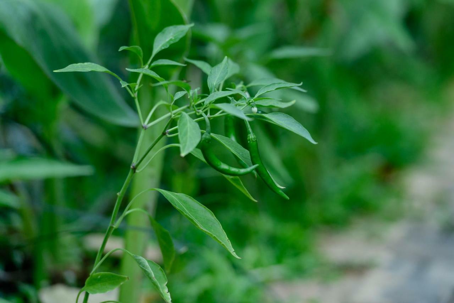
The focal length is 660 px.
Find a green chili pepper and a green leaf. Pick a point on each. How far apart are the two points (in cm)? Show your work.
Green chili pepper: at (260, 163), depth: about 52.0 cm
Green leaf: at (199, 217), depth: about 54.2 cm
Difference across the image: about 6.7 cm
Depth difference = 54.2 - 52.0 = 2.2 cm
Total distance = sqrt(difference across the image^2 + depth difference^2) = sqrt(6.7^2 + 2.2^2) = 7.1 cm
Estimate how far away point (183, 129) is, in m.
0.479
